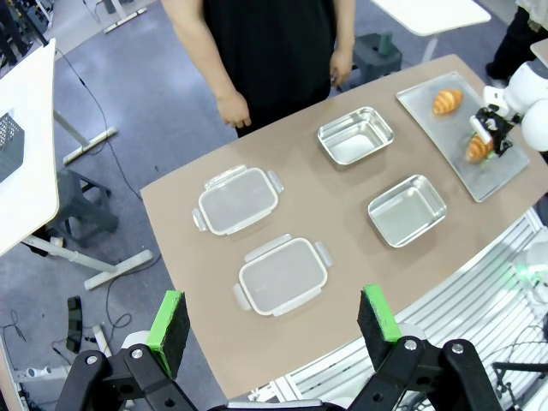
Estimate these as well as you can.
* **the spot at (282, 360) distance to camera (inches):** 25
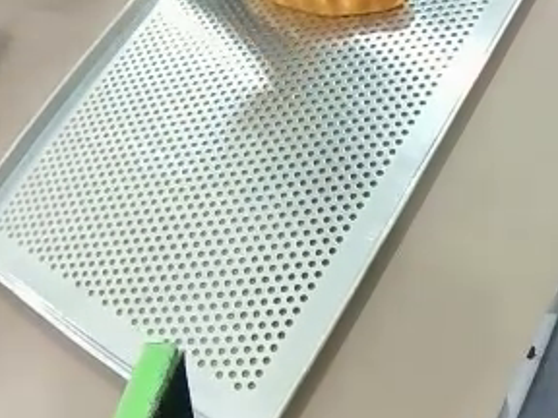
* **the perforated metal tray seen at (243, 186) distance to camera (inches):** 18
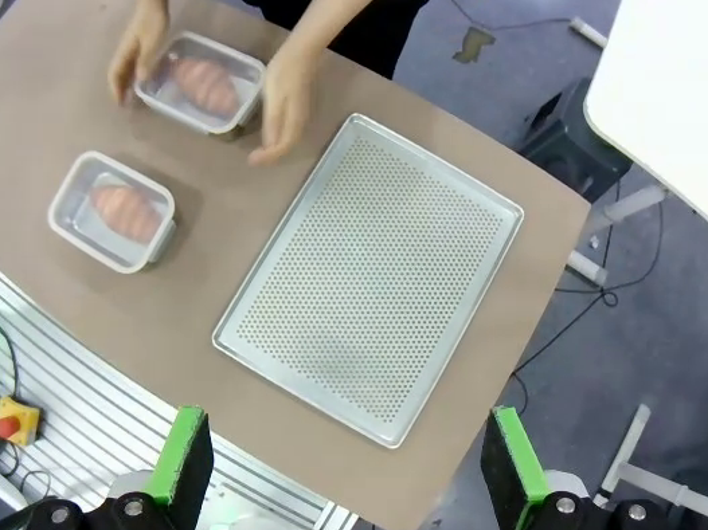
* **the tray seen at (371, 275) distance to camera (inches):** 27
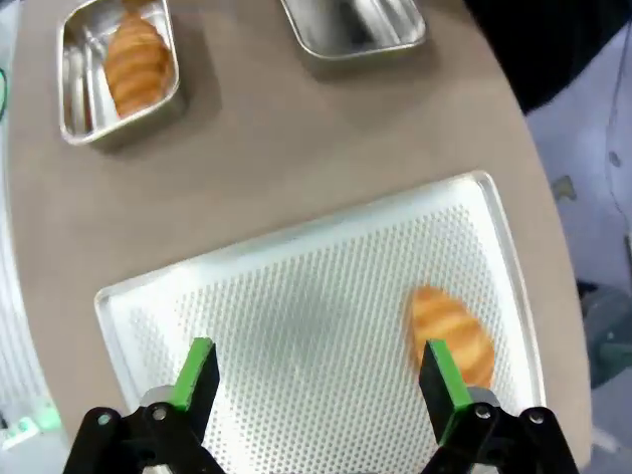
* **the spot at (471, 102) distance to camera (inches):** 14
